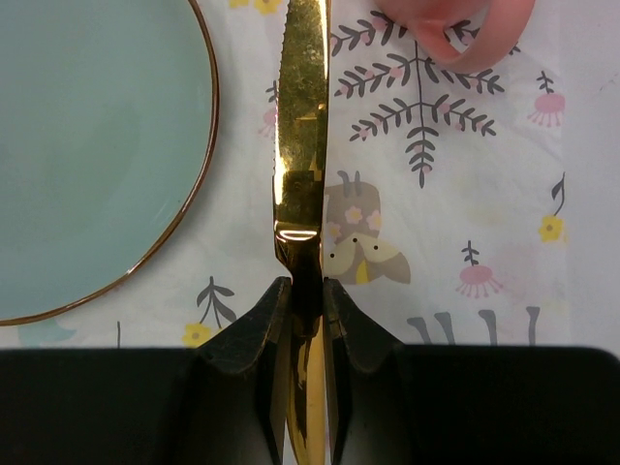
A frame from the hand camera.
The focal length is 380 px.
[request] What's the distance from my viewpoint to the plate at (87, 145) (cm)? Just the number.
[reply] 18.2
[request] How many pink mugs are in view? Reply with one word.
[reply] One
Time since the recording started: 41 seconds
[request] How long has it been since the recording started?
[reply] 41 seconds
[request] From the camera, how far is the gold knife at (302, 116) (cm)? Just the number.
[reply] 13.2
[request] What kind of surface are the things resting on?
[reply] A white surface with printed plants and animals
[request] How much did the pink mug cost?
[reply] The photo can't tell me what the mug cost.
